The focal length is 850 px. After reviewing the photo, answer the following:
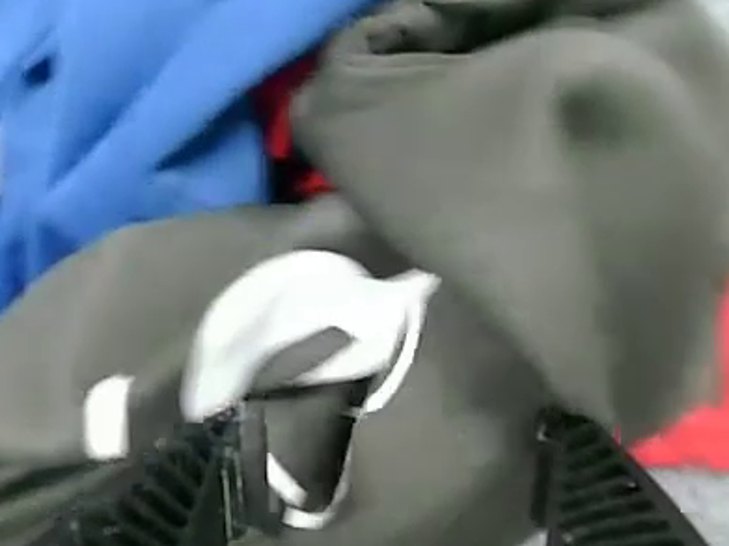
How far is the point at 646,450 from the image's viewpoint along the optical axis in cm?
24.6

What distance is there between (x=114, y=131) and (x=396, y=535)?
8.5cm

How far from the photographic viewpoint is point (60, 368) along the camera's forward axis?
0.142 meters

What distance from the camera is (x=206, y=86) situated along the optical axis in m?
0.146

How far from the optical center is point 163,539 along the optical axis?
0.099m

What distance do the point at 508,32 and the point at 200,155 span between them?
2.55 inches

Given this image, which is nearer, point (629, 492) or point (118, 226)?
point (629, 492)

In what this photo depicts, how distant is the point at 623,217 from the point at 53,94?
4.10 inches

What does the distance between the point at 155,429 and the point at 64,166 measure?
50 mm

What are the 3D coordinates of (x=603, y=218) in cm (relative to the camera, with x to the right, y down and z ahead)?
(4.0, -0.9, 14.8)

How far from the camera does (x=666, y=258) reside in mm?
149

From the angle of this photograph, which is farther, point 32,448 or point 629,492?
point 32,448

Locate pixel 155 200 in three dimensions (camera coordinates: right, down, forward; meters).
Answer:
(-0.037, -0.013, 0.149)

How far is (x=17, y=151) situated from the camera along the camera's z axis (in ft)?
0.512

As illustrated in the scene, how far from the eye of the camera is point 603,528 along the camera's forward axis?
9.8cm

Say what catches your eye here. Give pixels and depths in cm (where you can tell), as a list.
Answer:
- blue shirt (99, 32): 14.8 cm
- olive shirt (565, 163)

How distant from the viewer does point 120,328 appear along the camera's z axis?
0.142m
